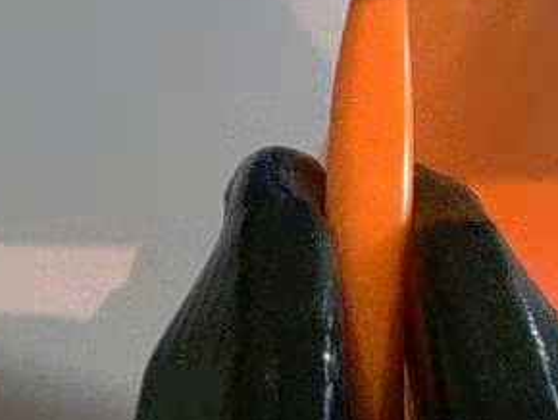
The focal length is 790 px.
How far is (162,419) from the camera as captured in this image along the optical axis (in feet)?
0.212

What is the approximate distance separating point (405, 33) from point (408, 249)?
0.090ft

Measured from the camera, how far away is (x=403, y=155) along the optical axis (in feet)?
0.260

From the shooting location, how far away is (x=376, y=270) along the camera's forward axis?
74mm

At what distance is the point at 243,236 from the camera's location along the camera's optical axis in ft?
0.234

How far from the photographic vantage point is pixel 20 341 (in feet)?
0.699

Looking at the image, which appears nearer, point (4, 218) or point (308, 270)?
point (308, 270)

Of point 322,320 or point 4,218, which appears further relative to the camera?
point 4,218

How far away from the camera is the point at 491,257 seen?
0.070 m

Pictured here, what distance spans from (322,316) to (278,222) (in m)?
0.010

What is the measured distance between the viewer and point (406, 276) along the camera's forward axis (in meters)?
0.074

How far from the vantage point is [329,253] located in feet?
0.235

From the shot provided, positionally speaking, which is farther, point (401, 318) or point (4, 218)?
point (4, 218)

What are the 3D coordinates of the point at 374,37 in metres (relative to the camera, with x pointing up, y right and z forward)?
(0.019, 0.011, 0.086)

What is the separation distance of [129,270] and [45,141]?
0.057m

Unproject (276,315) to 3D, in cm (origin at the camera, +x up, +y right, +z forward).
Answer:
(-0.8, 0.0, 6.4)

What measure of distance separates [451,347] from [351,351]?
1.1cm

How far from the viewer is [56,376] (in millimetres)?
212

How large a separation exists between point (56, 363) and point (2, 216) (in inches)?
2.02

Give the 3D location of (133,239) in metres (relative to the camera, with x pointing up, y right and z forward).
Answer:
(-0.009, -0.047, 0.258)

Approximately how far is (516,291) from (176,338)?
0.030m
